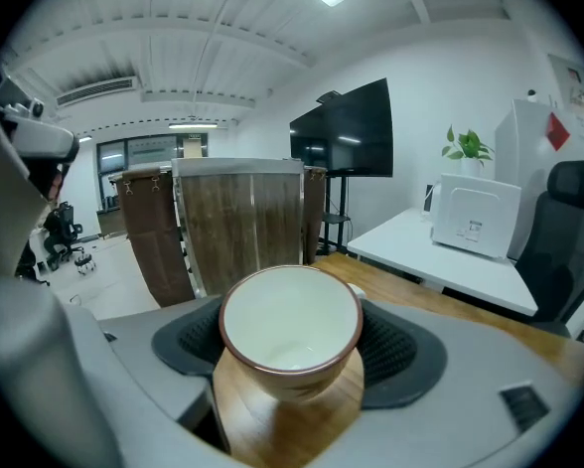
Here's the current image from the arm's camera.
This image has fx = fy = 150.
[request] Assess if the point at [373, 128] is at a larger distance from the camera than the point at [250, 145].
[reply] no
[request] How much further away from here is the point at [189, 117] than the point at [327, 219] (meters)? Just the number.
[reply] 1.64
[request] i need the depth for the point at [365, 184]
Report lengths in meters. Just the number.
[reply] 1.49
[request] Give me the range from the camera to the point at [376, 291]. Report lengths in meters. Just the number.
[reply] 0.31
